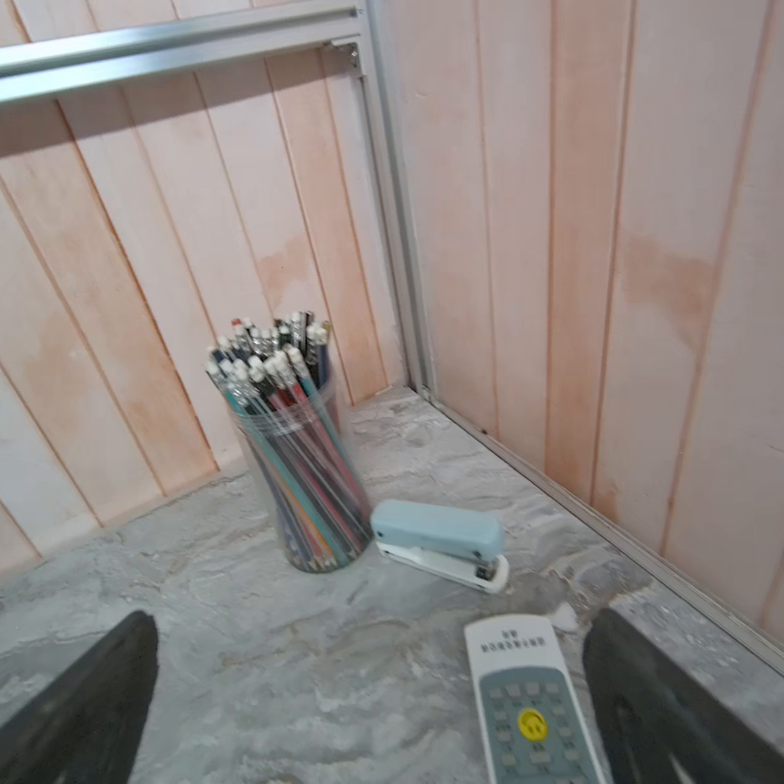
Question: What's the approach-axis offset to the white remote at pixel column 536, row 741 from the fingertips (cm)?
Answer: 6.3

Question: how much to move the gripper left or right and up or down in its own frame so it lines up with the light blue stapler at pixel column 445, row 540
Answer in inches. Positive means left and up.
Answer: [-2.2, -5.7]

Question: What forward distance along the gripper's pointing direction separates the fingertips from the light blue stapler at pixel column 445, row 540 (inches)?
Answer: 6.7

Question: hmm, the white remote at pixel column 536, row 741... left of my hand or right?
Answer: right

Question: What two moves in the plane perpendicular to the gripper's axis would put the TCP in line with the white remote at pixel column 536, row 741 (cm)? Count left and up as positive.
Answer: [-8.9, -17.1]

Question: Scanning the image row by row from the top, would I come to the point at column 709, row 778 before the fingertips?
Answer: no

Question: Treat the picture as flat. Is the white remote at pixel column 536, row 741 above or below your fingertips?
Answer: below

